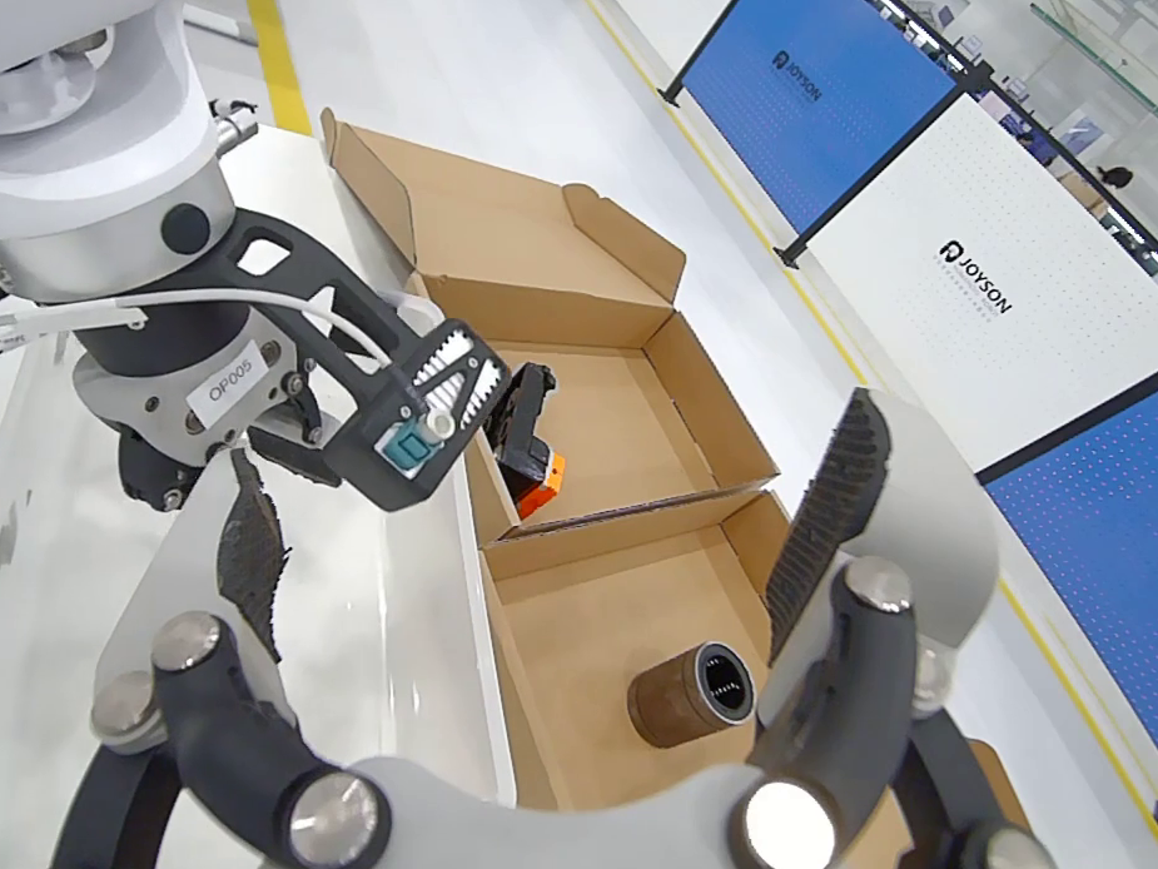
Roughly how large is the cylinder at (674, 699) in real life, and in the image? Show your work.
True size ~ 8.3 cm
Edges: (630, 714), (750, 674)
Apparent size = sqrt((750 - 630)**2 + (714 - 674)**2) = 126 px
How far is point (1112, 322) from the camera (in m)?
2.177
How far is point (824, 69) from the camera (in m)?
2.958
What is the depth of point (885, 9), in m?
2.758
